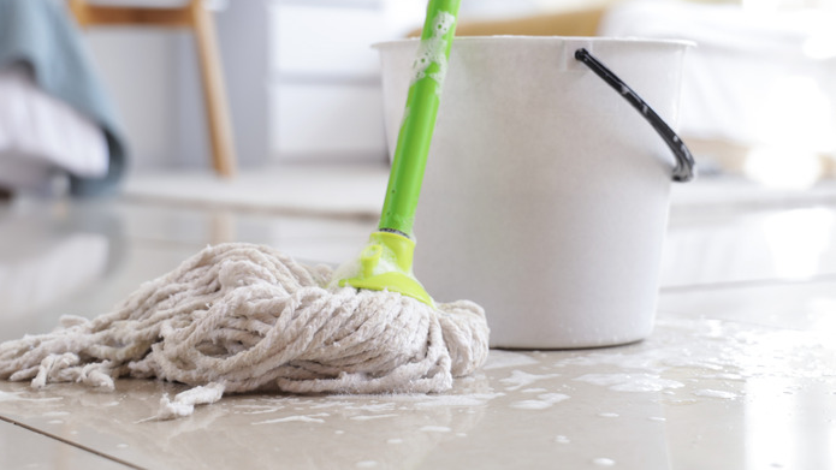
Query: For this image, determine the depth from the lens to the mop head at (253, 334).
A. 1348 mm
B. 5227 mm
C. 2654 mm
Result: A.
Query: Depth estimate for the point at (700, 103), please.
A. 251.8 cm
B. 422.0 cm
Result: B.
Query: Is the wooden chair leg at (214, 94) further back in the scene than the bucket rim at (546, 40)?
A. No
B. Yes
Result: B.
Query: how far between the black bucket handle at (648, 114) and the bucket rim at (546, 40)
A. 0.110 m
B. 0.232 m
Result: A.
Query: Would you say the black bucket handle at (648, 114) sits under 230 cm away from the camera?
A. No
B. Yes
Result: B.
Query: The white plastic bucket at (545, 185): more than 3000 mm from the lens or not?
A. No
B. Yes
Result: A.
